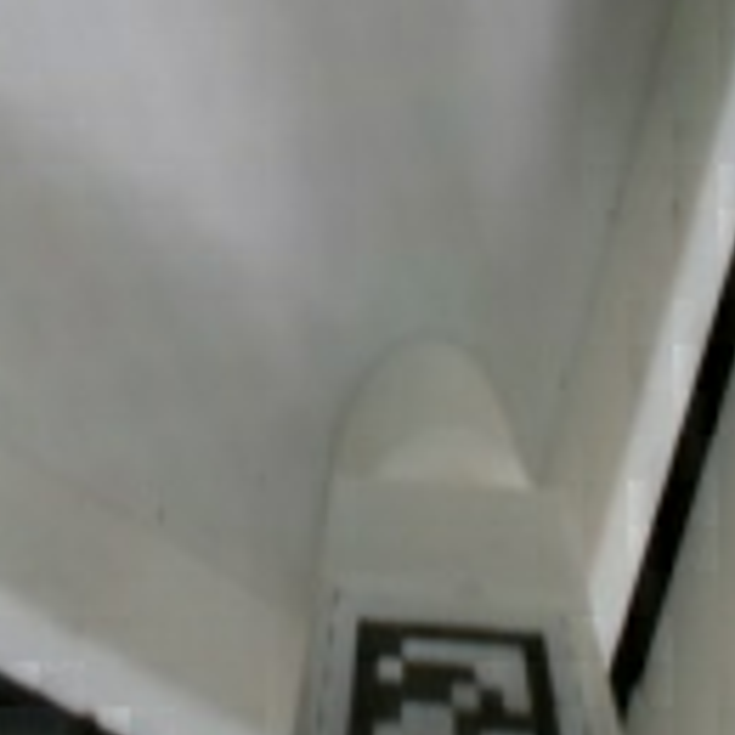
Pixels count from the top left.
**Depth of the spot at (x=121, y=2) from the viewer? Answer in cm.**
14.0 cm.

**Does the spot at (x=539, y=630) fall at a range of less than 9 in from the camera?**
Yes.

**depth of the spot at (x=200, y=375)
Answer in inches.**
6.0 in.

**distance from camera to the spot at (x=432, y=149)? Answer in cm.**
14.8 cm.

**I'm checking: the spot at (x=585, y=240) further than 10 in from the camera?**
No.

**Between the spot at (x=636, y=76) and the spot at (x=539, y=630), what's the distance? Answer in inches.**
2.9 in.

